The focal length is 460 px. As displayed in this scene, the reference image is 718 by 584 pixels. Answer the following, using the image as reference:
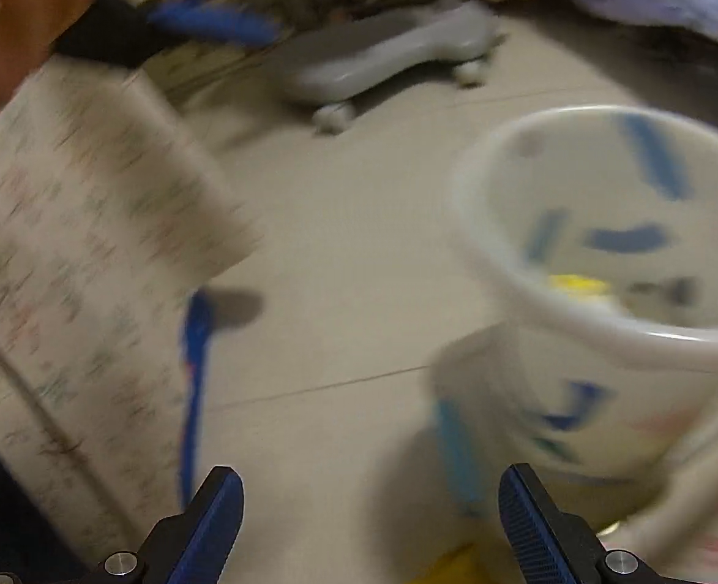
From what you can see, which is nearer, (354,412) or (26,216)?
(26,216)

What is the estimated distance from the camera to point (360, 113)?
990 millimetres

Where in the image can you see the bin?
(642,326)

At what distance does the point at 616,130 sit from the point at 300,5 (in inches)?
55.60

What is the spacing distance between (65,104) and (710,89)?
1238 millimetres

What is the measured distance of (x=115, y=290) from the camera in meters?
0.424

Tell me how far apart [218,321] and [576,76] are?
3.064 feet

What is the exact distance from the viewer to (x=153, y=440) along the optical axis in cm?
43.9

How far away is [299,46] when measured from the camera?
3.562 ft

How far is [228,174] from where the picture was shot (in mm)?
968

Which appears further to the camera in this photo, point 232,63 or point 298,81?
point 232,63

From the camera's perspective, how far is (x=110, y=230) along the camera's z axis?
0.417 metres

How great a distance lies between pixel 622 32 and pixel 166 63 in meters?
1.429

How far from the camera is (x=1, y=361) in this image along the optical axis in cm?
28.8

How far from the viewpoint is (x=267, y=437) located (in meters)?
0.542

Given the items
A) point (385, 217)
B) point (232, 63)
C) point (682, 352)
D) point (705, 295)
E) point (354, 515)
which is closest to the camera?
point (682, 352)

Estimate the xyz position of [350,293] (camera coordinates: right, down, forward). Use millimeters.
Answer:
(-12, 2, 668)

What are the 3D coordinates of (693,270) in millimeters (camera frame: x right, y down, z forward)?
(195, -19, 218)
